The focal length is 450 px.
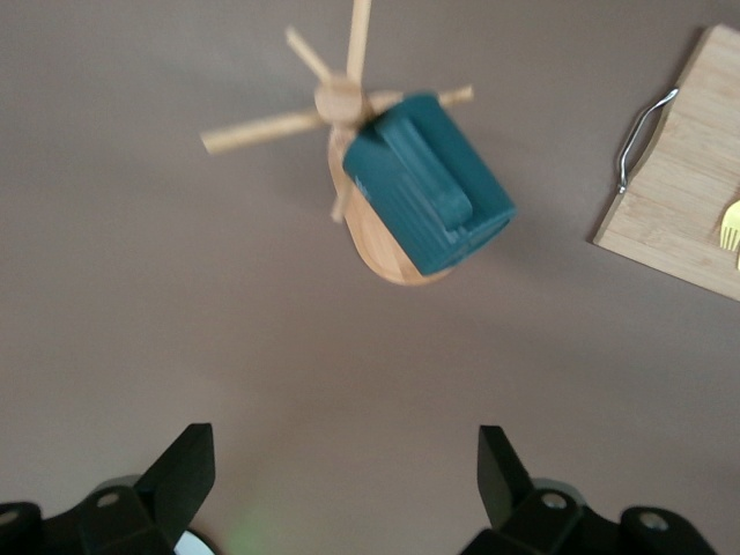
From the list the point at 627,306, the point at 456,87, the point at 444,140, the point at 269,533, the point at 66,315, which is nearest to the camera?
the point at 444,140

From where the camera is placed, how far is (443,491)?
62.9cm

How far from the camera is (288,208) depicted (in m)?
0.535

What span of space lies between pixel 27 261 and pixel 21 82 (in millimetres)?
217

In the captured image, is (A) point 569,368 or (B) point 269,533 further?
(B) point 269,533

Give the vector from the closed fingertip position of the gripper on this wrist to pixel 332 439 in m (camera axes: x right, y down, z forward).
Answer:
(-0.047, 0.155, 0.453)

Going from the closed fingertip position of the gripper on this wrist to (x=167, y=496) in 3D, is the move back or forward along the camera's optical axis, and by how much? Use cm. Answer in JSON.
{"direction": "back", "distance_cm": 4.6}

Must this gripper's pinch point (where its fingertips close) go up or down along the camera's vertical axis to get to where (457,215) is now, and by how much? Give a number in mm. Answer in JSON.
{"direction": "up", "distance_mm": 101}

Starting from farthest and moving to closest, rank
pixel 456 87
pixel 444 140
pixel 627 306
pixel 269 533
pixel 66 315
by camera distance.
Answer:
pixel 269 533, pixel 66 315, pixel 627 306, pixel 456 87, pixel 444 140

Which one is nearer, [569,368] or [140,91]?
[140,91]

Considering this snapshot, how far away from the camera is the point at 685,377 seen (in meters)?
0.559

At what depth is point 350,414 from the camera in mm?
605

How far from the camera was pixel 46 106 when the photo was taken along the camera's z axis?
520 mm

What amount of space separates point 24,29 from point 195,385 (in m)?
0.461

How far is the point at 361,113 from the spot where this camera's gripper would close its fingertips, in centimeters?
16.9

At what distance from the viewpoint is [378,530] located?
25.78 inches

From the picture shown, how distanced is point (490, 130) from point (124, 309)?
20.02 inches

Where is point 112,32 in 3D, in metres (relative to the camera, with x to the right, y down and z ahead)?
(-0.290, -0.277, 0.493)

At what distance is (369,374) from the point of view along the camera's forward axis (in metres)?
0.586

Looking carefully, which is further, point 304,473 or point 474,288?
point 304,473

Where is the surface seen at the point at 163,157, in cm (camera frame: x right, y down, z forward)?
(-24.9, -14.8, 52.7)

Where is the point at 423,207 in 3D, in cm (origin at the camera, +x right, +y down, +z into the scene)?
(3.0, -4.5, 26.8)

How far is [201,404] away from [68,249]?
0.264 m

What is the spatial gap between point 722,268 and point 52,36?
0.798 meters

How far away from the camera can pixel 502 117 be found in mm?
491

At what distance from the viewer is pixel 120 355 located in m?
0.603

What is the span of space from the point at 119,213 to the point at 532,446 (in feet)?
2.008
